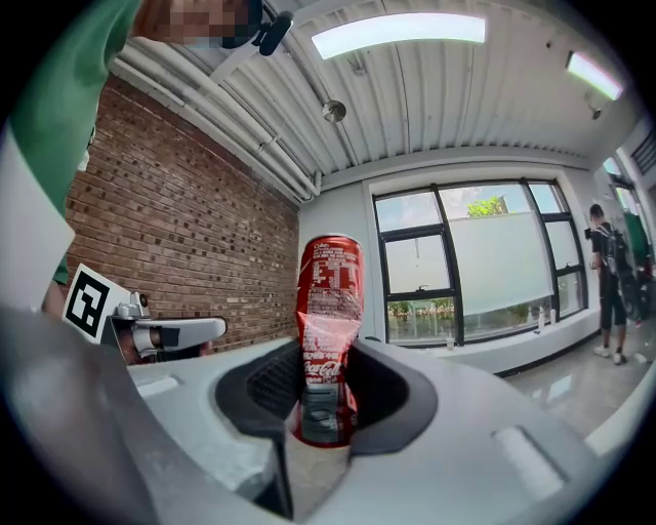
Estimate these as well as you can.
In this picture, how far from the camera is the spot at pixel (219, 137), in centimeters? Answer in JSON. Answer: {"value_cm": 103}
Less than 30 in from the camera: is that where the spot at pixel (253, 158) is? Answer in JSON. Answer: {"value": false}
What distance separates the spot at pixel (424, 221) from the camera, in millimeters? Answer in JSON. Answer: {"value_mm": 1862}
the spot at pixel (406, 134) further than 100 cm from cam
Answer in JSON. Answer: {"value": true}
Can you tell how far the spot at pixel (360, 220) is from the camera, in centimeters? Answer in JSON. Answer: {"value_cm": 193}
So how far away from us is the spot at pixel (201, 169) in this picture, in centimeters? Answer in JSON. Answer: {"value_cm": 96}
